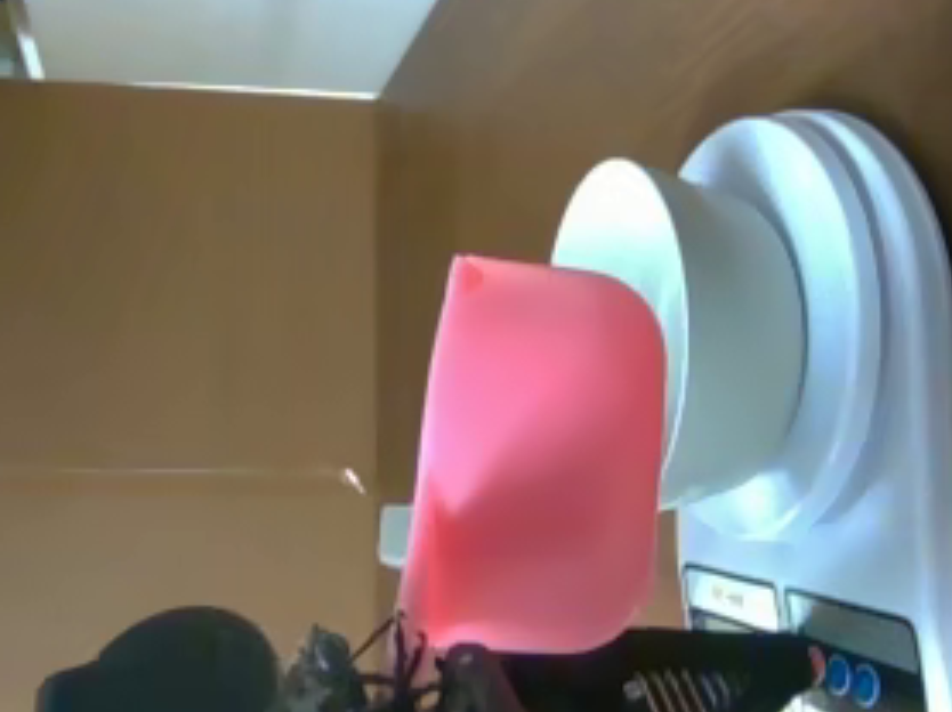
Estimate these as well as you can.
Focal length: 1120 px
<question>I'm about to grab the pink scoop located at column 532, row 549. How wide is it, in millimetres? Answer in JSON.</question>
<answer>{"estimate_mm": 23}</answer>
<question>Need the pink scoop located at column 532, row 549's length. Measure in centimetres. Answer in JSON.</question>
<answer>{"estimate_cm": 3.8}</answer>
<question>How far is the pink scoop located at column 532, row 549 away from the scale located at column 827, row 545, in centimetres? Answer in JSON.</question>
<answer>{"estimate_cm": 27.9}</answer>
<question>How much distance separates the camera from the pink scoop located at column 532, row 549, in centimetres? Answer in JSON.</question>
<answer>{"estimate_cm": 10.4}</answer>
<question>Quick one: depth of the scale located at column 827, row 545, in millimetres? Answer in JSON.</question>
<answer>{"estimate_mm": 350}</answer>
